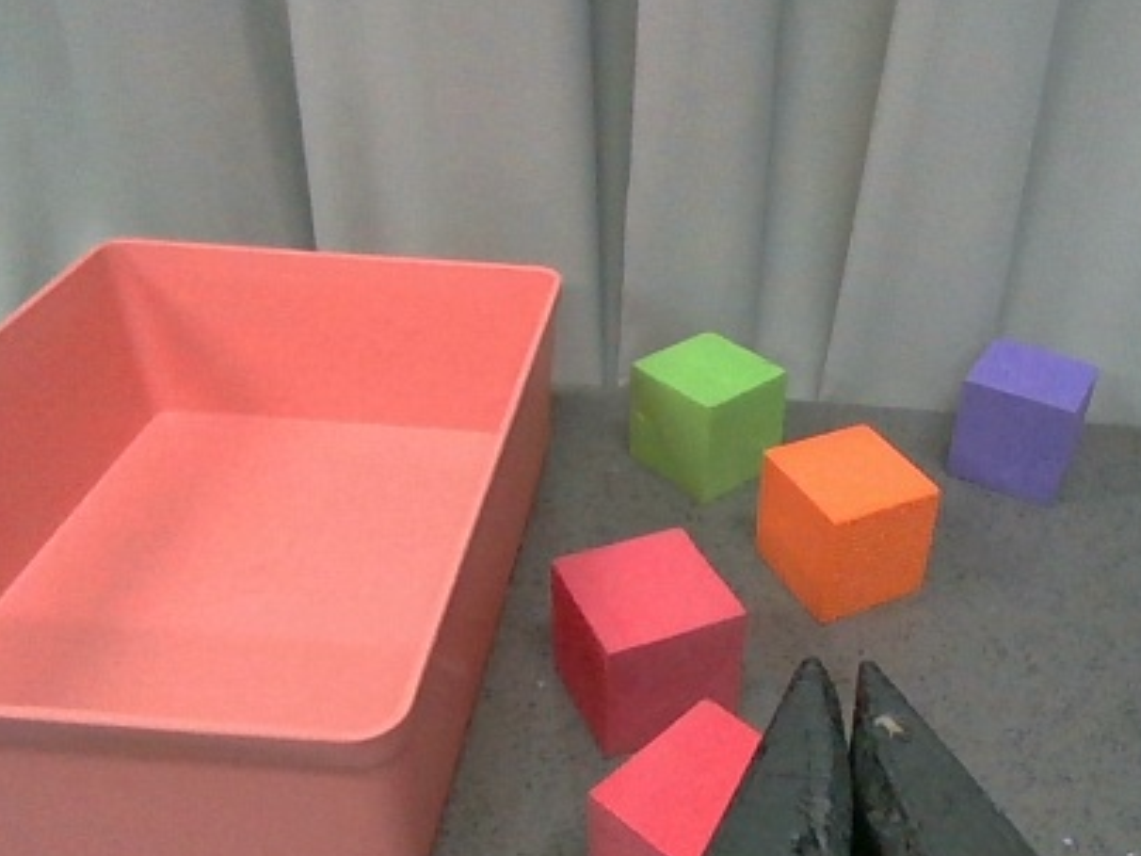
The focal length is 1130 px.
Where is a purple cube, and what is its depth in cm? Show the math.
Pixel: (1023, 396)
Endpoints: (998, 490), (1041, 347)
Size in pixels = √((1041 − 998)² + (490 − 347)²) = 149 px
True size ≈ 8.5 cm
Depth = focal length × true size / size in pixels = 1130 × 8.5 / 149 = 64.5 cm
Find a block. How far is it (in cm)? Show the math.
Pixel: (848, 509)
Endpoints: (826, 433), (871, 605)
Size in pixels = √((871 − 826)² + (605 − 433)²) = 178 px
True size ≈ 8.5 cm
Depth = focal length × true size / size in pixels = 1130 × 8.5 / 178 = 54.0 cm
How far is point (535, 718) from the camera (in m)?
0.471
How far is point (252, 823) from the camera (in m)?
0.350
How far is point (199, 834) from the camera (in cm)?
35.5
